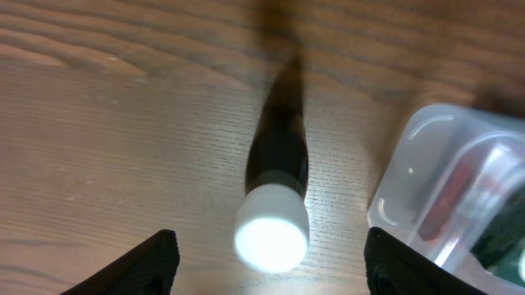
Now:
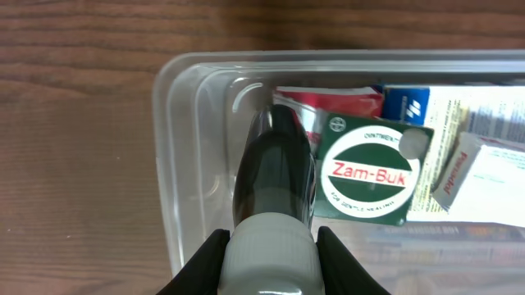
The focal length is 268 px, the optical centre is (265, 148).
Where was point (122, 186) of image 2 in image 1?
hidden
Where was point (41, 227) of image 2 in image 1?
[153, 206]
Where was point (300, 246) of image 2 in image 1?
moved
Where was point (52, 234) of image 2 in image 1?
[163, 214]
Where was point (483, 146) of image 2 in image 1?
out of view
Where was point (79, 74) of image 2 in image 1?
[248, 63]
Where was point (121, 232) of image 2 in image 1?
hidden
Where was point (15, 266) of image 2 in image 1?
[117, 235]
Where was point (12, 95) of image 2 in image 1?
[162, 70]
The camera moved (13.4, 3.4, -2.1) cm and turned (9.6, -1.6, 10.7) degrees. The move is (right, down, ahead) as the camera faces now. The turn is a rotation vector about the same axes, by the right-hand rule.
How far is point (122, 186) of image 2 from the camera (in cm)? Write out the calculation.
In image 1: hidden, so can't triangulate
Depth ≈ 23.5 cm
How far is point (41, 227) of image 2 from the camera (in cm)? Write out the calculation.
In image 1: (153, 206)
Lens distortion: small
Corrected for the turn = (153, 206) rotated by (-9.6, 1.6, -10.7) degrees = (173, 275)
Disparity in x = 173 − 41 = 132 px
Pixels from centre = 173 − 265 = -92 px
Depth = (focal length × move right − pixels from centre × move ahead) / disparity = (268 × 13.4 − (-92) × (-2.1)) / 132 = (3591.2 − 193.2) / 132 = 3398 / 132 = 25.7 cm
